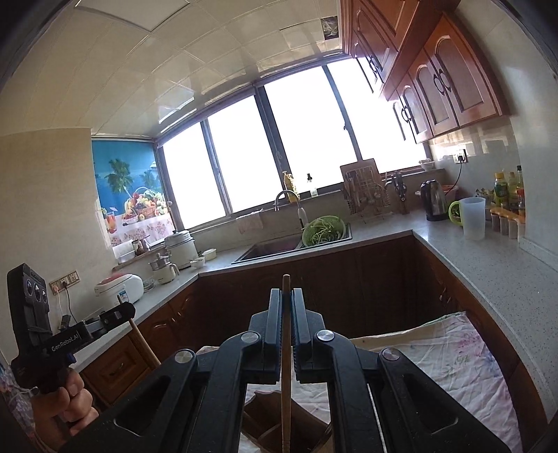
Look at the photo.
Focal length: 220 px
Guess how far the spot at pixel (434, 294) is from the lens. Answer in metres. I'd estimate 0.77 m.
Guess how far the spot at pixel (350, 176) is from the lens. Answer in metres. I'd estimate 1.40 m.
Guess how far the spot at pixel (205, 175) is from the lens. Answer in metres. I'd estimate 2.07 m.
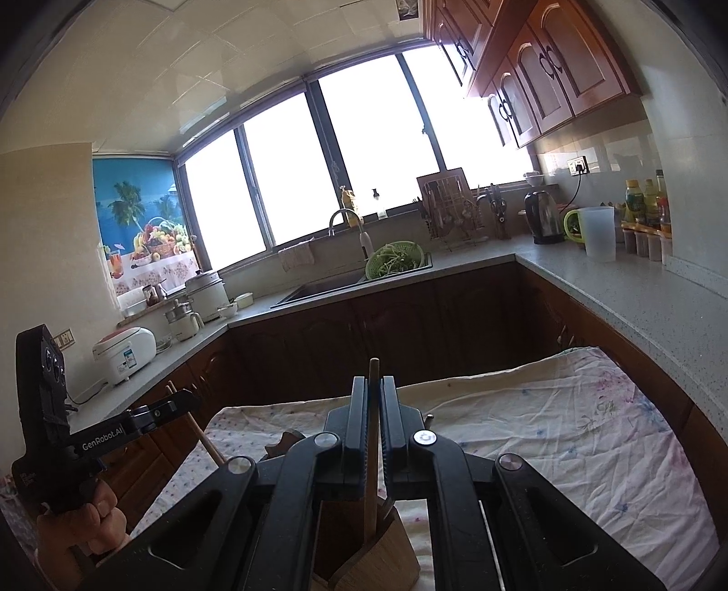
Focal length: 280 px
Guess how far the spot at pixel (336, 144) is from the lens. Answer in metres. I'd estimate 1.65 m.
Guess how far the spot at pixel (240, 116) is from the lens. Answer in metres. I'd estimate 1.62 m.
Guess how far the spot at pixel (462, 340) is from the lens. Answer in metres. I'd estimate 1.17 m.
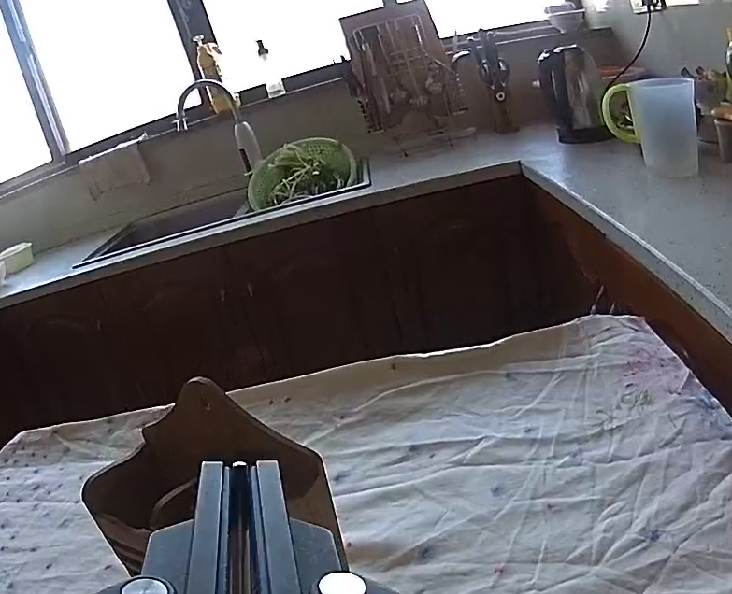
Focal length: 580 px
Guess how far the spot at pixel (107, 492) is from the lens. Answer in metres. I'd estimate 0.33 m.
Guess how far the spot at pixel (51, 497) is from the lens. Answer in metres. I'd estimate 0.54 m.
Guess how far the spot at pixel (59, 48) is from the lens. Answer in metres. I'd estimate 1.81 m.
